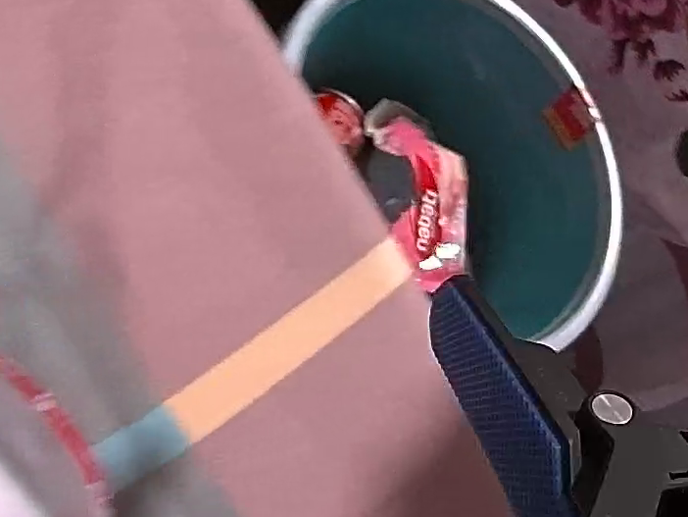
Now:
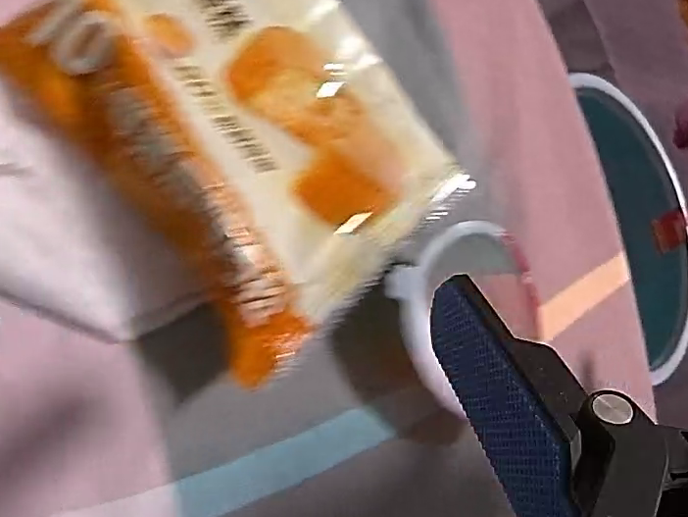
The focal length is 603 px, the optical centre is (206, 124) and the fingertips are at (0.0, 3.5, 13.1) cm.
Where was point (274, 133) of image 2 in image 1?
out of view
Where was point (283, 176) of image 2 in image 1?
out of view
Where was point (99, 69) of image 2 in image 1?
out of view
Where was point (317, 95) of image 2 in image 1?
out of view
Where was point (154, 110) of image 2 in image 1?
out of view
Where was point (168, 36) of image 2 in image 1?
out of view
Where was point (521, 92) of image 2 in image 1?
[124, 77]
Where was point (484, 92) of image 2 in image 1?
[42, 108]
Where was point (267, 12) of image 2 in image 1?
out of view
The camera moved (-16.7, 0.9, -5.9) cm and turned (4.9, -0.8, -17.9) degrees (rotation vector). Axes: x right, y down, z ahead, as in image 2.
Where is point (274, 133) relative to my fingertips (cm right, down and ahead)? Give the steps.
Match in image 1: out of view, so can't triangulate
Depth: about 17.0 cm
Right of the camera = (x - centre x) * depth / focal length = (274 - 206) * 17.0 / 603 = 1.9 cm
Down from the camera = (y - centre y) * depth / focal length = (133 - 124) * 17.0 / 603 = 0.3 cm
Offset = (right, down, depth) - fingertips = (1.9, 0.3, 17.0) - (0.0, 3.5, 13.1) = (1.9, -3.2, 3.9) cm
Between the fingers? no
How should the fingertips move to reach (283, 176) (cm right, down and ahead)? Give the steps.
Match in image 1: out of view, so can't triangulate
Depth: about 16.3 cm
Right of the camera = (x - centre x) * depth / focal length = (283 - 206) * 16.3 / 603 = 2.1 cm
Down from the camera = (y - centre y) * depth / focal length = (176 - 124) * 16.3 / 603 = 1.4 cm
Offset = (right, down, depth) - fingertips = (2.1, 1.4, 16.3) - (0.0, 3.5, 13.1) = (2.1, -2.1, 3.2) cm
Between the fingers? no
